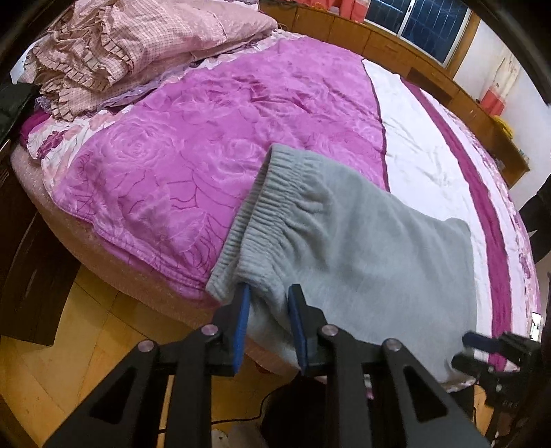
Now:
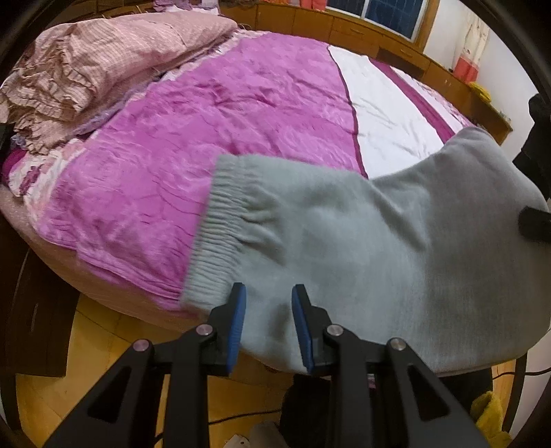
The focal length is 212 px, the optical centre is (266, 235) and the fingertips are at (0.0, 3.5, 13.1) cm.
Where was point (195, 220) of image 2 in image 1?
[230, 212]
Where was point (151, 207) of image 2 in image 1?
[183, 193]
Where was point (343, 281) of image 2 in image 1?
[371, 291]
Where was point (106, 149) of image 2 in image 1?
[139, 126]
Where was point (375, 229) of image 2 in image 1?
[401, 246]
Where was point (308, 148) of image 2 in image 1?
[340, 160]
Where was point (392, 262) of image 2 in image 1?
[410, 280]
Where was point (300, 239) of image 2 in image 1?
[342, 240]
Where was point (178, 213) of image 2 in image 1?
[211, 203]
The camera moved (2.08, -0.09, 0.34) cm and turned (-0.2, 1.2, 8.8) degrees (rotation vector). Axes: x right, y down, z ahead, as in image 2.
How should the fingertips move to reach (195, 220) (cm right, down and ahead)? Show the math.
Same point in image 1: (230, 212)
Lens distortion: too large to triangulate
Estimated depth ≈ 16.6 cm
Right of the camera ≈ -5.8 cm
Down from the camera ≈ -1.2 cm
Offset = (right, down, depth) - fingertips = (-5.8, -1.2, 16.6) - (0.0, 3.5, 13.1) = (-5.8, -4.7, 3.5) cm
Between the fingers? no
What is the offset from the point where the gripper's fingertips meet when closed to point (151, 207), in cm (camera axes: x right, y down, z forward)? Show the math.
Same point in image 1: (183, 193)
Lens distortion: too large to triangulate
Estimated depth ≈ 15.8 cm
Right of the camera ≈ -9.7 cm
Down from the camera ≈ -2.3 cm
Offset = (right, down, depth) - fingertips = (-9.7, -2.3, 15.8) - (0.0, 3.5, 13.1) = (-9.7, -5.8, 2.7) cm
Between the fingers? no
